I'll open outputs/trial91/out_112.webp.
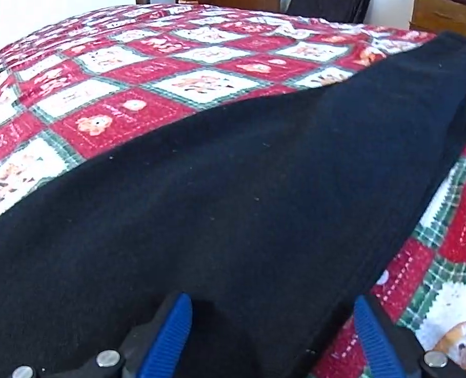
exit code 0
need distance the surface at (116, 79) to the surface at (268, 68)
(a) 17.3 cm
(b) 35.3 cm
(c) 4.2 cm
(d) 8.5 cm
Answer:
a
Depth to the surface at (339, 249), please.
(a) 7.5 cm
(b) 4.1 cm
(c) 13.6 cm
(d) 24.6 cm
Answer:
c
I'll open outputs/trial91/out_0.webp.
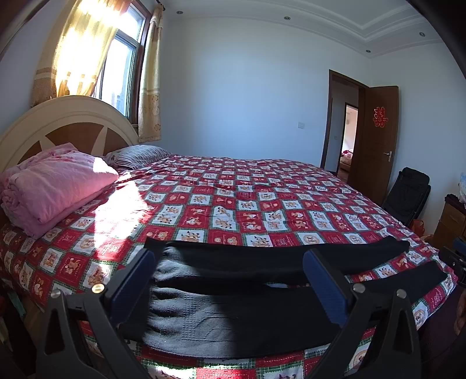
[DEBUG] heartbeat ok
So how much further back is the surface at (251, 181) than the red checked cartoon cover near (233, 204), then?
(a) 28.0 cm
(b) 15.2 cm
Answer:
a
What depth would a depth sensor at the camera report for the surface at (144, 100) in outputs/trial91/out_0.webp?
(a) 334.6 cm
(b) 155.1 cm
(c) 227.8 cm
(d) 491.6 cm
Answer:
b
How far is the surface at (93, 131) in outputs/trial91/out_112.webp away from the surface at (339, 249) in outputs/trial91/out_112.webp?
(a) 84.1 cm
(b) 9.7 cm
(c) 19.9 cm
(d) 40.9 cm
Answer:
c
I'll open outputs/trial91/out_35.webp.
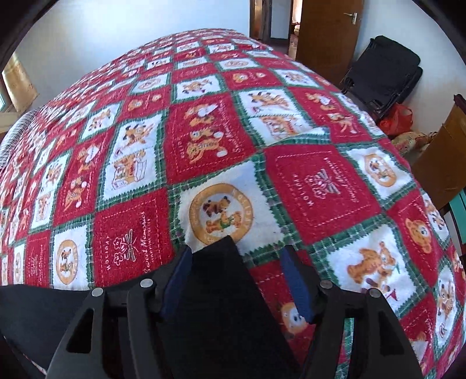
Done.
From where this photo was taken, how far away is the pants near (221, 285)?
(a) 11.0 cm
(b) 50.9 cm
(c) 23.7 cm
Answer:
a
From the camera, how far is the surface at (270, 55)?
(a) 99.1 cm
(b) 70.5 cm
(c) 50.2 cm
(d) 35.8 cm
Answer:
d
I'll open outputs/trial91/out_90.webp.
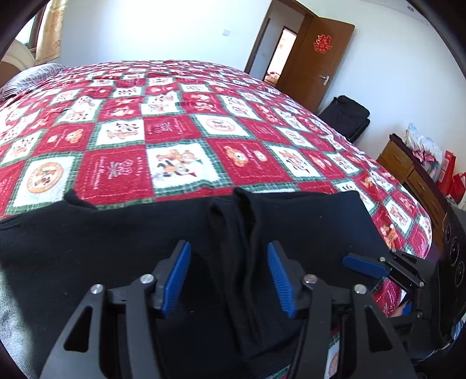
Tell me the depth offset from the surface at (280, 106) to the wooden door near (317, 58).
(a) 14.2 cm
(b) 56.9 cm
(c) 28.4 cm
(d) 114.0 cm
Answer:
d
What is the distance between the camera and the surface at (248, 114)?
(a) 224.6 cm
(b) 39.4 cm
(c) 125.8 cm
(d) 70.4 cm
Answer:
b
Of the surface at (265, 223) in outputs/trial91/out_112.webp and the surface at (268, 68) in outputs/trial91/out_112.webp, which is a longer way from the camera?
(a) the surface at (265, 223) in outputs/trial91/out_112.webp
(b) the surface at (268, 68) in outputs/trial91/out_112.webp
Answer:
b
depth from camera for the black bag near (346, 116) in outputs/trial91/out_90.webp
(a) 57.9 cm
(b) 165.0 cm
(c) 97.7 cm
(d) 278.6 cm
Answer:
b
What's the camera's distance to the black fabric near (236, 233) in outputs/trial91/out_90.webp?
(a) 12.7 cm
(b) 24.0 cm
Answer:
a
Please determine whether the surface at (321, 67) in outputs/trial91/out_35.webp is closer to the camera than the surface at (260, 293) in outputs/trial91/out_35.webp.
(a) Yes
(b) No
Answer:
b
